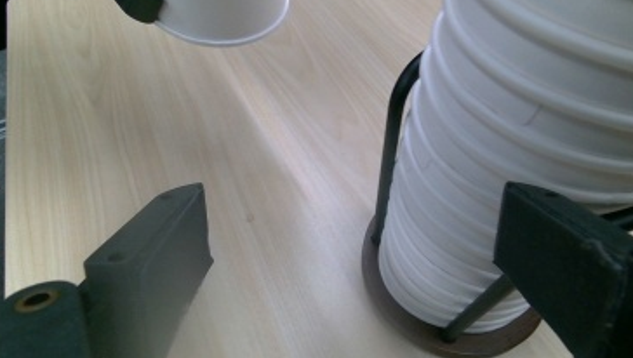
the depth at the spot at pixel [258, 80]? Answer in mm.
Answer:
Roughly 339 mm from the viewpoint.
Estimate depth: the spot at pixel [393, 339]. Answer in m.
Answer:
Roughly 0.207 m from the viewpoint.
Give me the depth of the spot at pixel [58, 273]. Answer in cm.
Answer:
I'd estimate 23.2 cm.
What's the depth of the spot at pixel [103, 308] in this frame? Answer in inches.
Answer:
It's roughly 2.6 in from the lens.
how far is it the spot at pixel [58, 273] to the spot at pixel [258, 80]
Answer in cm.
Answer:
My estimate is 21.1 cm.
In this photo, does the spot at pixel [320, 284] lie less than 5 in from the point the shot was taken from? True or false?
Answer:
False.
